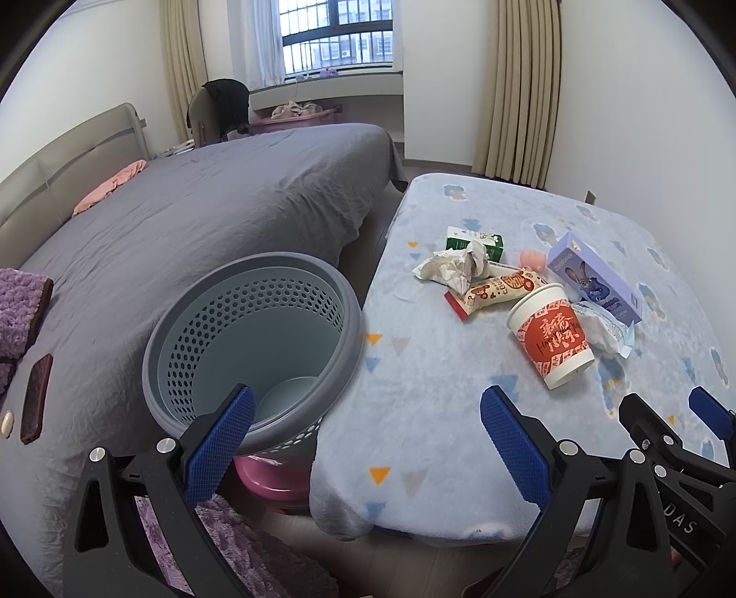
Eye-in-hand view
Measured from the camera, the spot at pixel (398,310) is 12.2 inches away.
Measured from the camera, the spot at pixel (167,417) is 7.9 inches away.
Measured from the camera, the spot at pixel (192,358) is 13.6 inches away.
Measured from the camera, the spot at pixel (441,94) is 58.3 inches away.
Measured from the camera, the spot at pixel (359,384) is 9.7 inches away.
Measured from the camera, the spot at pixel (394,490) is 7.0 inches away.
